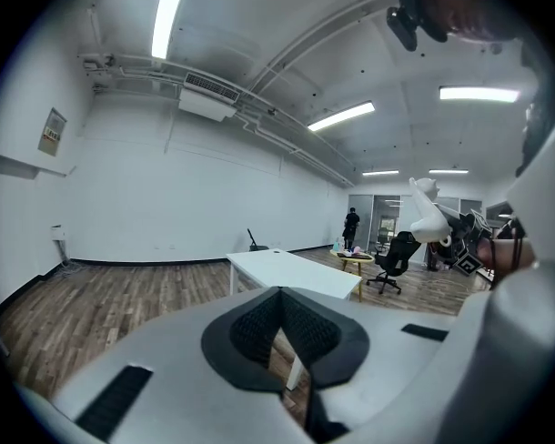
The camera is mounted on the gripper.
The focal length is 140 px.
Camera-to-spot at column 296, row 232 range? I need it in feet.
13.7

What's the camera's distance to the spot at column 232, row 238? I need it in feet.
9.6

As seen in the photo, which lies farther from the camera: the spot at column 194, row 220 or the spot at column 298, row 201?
spot at column 298, row 201

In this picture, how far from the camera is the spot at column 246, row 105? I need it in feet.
7.0

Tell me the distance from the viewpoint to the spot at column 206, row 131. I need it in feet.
7.6

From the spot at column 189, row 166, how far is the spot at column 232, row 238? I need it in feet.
5.6

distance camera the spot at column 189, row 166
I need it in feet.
7.3

